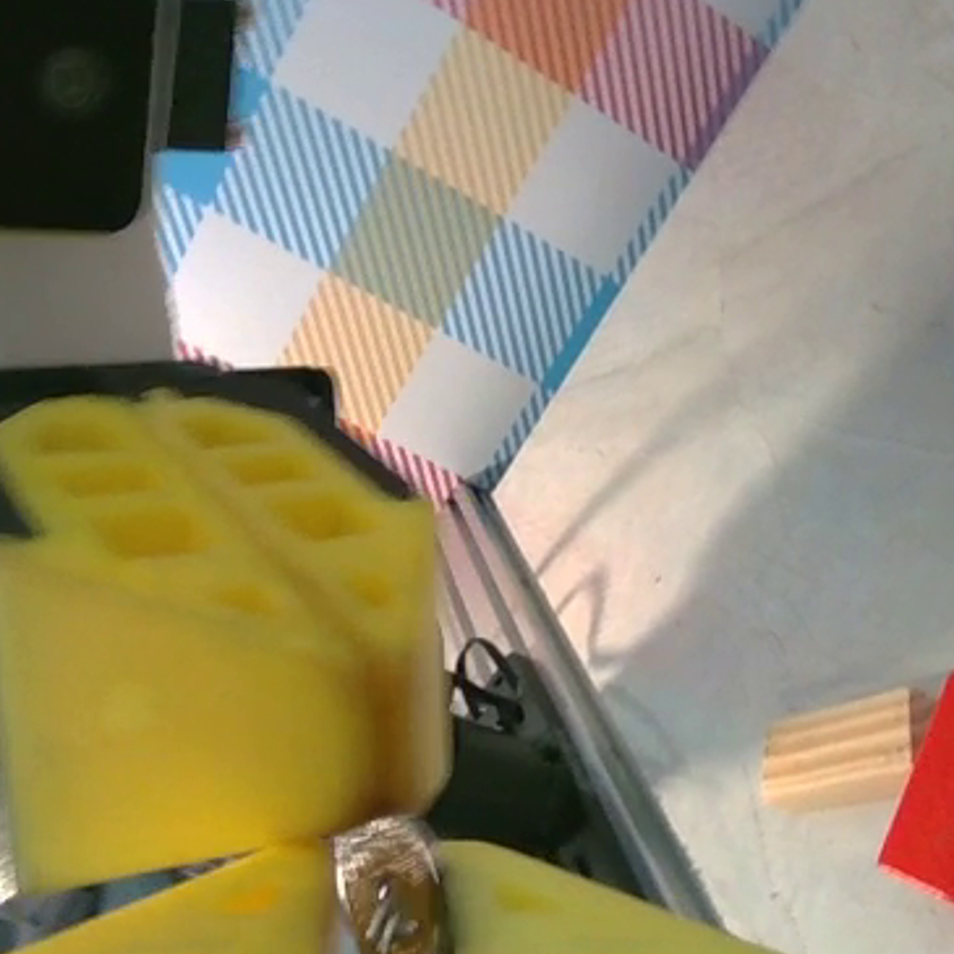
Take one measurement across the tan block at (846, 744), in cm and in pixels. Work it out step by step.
True span ≈ 3.1 cm
Edges: (841, 704), (854, 802)
Span in pixels = √((854 − 841)² + (802 − 704)²) = 99 px
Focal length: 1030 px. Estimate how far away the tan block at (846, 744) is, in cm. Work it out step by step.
Distance from the camera = focal length × true span ÷ span in pixels = 1030 × 3.1 ÷ 99 = 32.3 cm
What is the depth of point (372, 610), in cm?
9.2
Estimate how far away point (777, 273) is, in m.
0.50
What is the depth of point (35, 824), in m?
0.09
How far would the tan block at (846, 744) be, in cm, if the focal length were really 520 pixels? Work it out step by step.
Distance from the camera = focal length × true span ÷ span in pixels = 520 × 3.1 ÷ 99 = 16.3 cm
